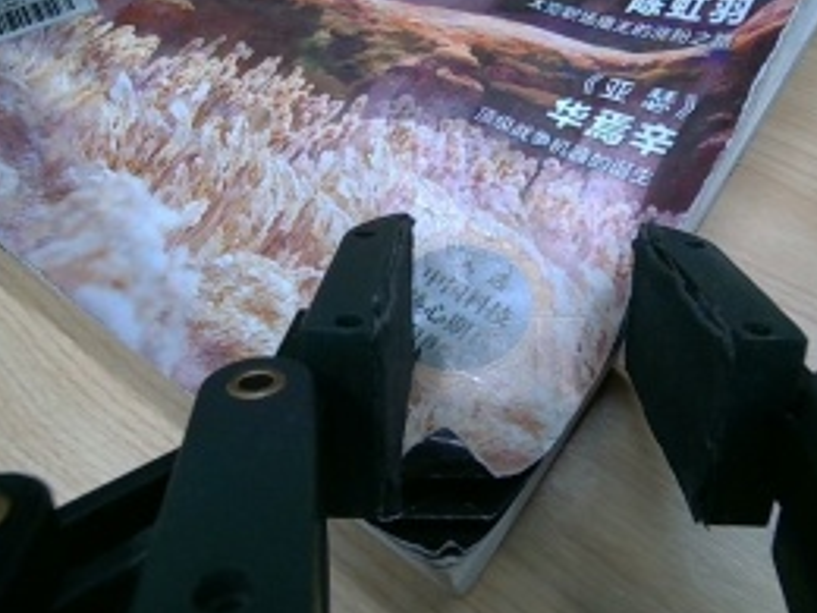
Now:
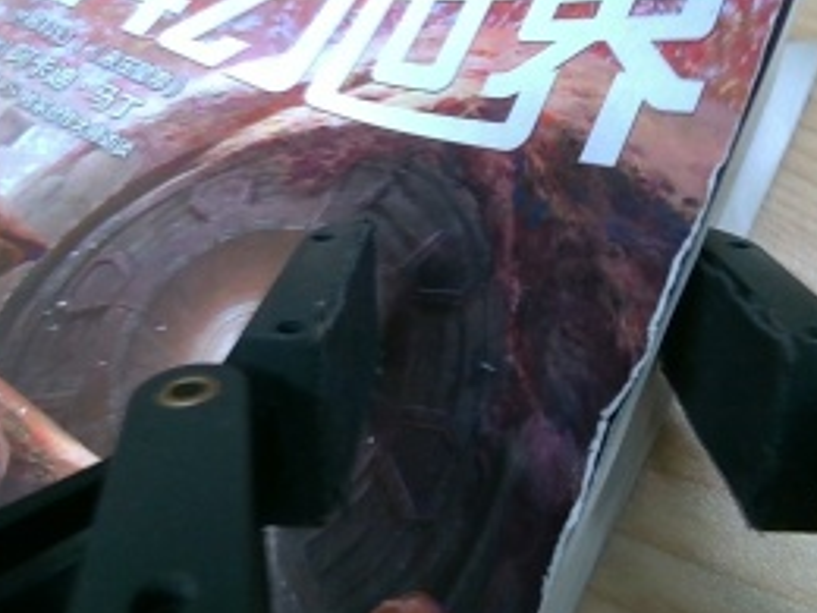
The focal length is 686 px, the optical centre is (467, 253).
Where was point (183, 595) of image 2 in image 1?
on the gripper
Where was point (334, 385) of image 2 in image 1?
on the gripper
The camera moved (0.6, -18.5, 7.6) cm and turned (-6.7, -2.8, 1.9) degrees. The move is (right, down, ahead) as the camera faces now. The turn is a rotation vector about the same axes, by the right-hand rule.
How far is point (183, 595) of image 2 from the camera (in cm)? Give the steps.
In image 1: it moves with the camera, so can't triangulate
Estimated depth ≈ 4.5 cm
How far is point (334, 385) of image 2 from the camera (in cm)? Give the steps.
In image 1: it moves with the camera, so can't triangulate
Estimated depth ≈ 7.4 cm
